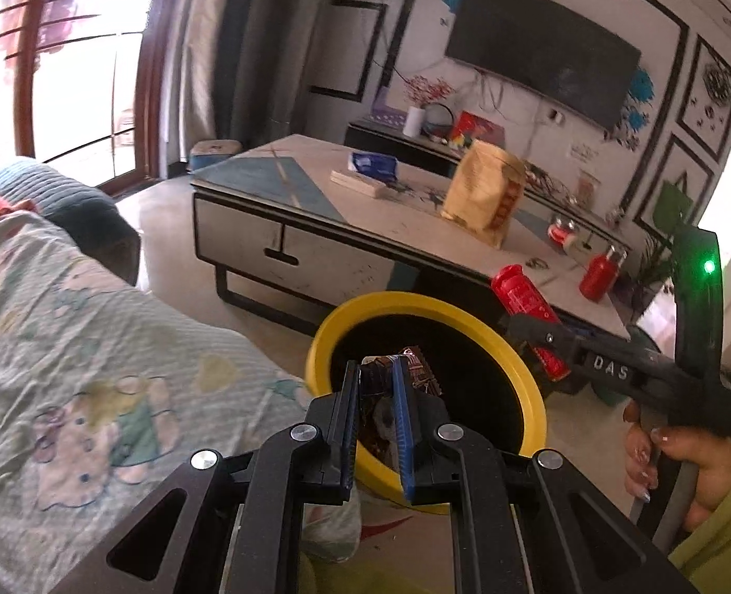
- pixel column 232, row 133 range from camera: 1845 mm
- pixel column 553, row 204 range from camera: 1609 mm
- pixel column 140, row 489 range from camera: 126 mm
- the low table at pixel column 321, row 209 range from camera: 759 mm
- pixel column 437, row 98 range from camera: 1780 mm
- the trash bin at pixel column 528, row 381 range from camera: 356 mm
